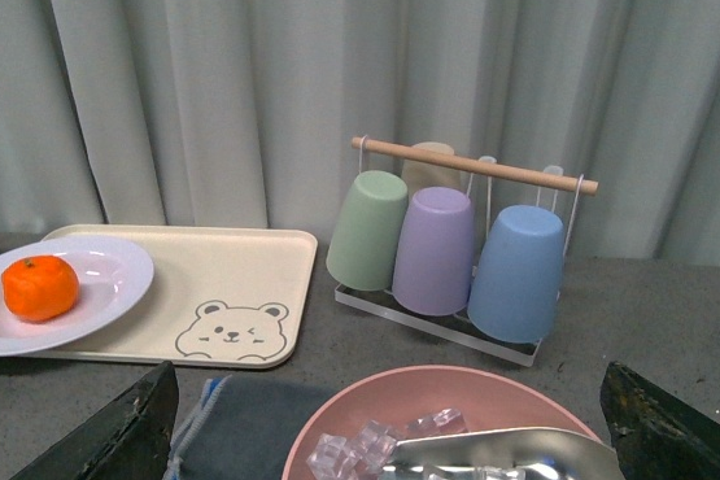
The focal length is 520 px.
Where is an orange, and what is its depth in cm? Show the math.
Position in the image: (40, 284)
Opposite edges: (40, 256), (40, 321)
Size in the image = 321 - 256 = 65 px
Real size ≈ 7.1 cm
Distance from the camera = focal length × real size / size in the image = 520 × 7.1 / 65 = 56.8 cm
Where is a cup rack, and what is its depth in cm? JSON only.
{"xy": [456, 327], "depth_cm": 54.7}
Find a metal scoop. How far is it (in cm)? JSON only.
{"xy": [567, 466], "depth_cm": 29.5}
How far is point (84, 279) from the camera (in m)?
0.644
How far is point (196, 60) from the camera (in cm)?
58.8
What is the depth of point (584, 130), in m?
0.639
